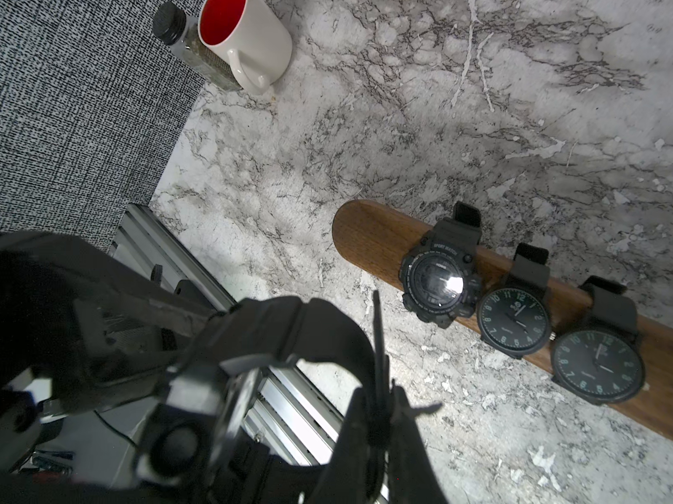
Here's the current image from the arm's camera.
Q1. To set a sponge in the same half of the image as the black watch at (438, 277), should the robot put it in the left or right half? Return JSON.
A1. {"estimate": "right"}

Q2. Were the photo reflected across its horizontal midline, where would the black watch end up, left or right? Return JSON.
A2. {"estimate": "right"}

